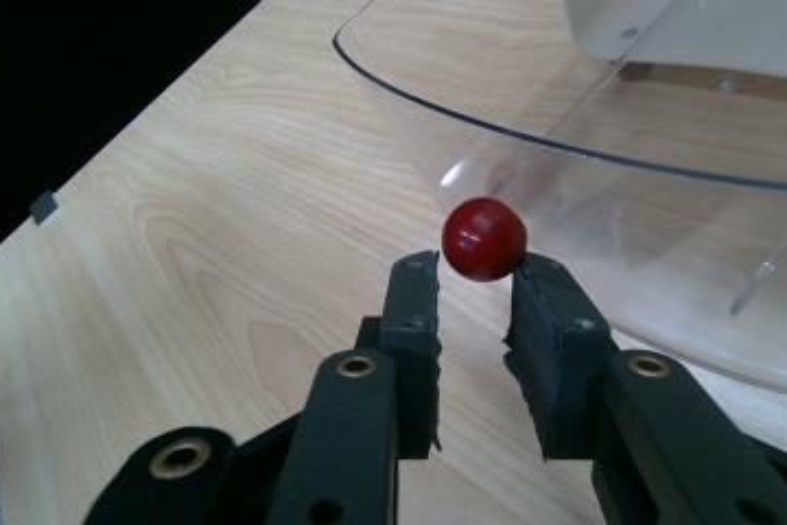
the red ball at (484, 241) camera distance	9.3 cm.
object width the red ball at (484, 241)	1.7 cm.
